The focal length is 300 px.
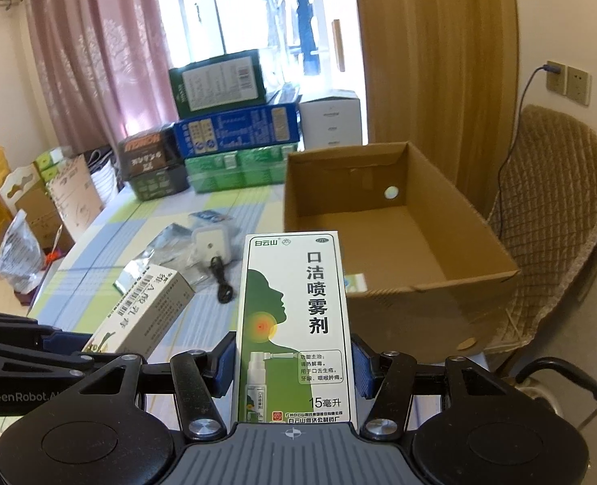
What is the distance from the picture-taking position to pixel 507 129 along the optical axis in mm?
733

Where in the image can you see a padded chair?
(556, 214)

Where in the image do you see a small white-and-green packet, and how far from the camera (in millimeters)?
(354, 281), 370 millimeters

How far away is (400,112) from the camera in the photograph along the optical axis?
0.738m

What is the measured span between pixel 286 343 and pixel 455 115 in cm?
86.4

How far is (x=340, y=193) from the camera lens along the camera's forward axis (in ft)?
1.705

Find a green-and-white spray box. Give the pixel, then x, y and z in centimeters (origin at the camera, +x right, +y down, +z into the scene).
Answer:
(298,319), at (0.0, 3.3, 12.6)

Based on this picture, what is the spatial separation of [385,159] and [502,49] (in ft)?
2.019

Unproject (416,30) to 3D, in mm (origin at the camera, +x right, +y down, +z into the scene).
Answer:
(303, -551, 594)

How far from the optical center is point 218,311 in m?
0.396

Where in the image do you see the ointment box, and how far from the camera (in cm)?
(148, 307), 17.5 cm

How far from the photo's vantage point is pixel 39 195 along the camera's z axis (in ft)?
3.097

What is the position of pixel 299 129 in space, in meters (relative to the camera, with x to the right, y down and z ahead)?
(0.003, -0.233, 0.596)

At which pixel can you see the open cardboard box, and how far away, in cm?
(475, 246), 29.0 cm

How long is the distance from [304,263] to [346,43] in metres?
1.006

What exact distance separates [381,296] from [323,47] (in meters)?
1.786

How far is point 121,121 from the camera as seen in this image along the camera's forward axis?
142.8 centimetres

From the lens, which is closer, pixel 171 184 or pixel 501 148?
pixel 171 184

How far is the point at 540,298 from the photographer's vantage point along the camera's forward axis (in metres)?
0.561

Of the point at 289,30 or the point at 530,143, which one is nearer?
the point at 530,143

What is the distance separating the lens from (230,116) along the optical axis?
1.904 ft

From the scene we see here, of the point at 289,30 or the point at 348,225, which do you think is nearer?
the point at 348,225
